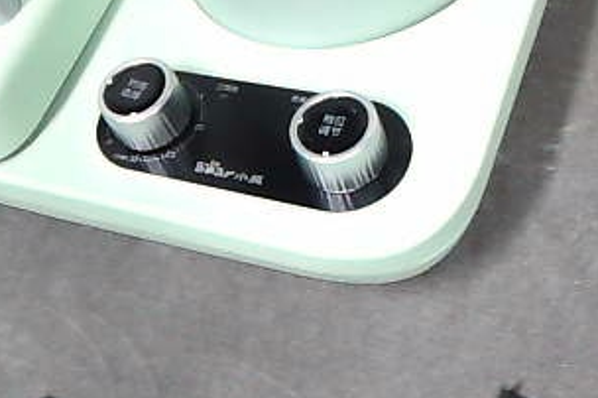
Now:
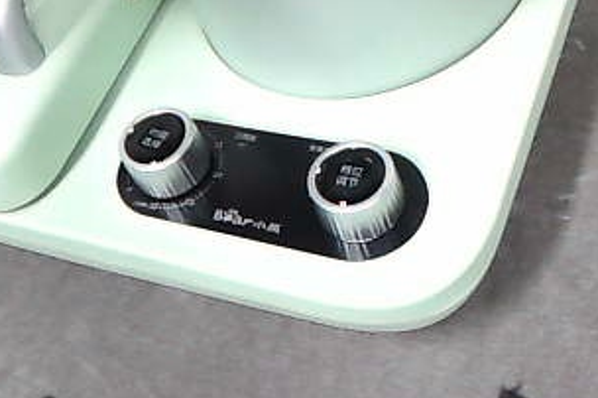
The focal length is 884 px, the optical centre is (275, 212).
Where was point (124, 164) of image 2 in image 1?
[104, 116]
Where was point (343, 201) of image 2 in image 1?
[325, 152]
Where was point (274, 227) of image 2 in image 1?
[256, 179]
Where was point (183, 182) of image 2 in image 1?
[164, 134]
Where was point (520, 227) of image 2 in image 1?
[504, 178]
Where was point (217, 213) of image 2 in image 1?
[198, 165]
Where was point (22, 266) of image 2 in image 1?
[3, 223]
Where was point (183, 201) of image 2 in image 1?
[164, 154]
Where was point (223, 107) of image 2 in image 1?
[204, 58]
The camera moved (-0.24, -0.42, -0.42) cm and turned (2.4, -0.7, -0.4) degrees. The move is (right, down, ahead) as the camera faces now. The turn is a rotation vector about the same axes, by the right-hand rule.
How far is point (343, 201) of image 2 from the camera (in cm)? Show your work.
In image 1: (325, 152)
Lens distortion: small
Corrected for the turn = (325, 152) rotated by (-2.4, 0.7, 0.4) degrees = (336, 189)
Disparity in y = 189 - 201 = -12 px
Pixels from centre = 189 - 212 = -23 px
Depth = (focal length × move down - pixels from centre × move ahead) / disparity = (884 × (-0.42) - (-23) × (-0.42)) / (-12) = (-371.28 - 9.66) / (-12) = -380.94 / (-12) = 31.7 cm
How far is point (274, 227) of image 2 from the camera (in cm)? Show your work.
In image 1: (256, 179)
Lens distortion: small
Corrected for the turn = (256, 179) rotated by (-2.4, 0.7, 0.4) degrees = (267, 216)
Disparity in y = 216 - 227 = -11 px
Pixels from centre = 216 - 212 = 4 px
Depth = (focal length × move down - pixels from centre × move ahead) / disparity = (884 × (-0.42) - 4 × (-0.42)) / (-11) = (-371.28 - (-1.68)) / (-11) = -369.6 / (-11) = 33.6 cm
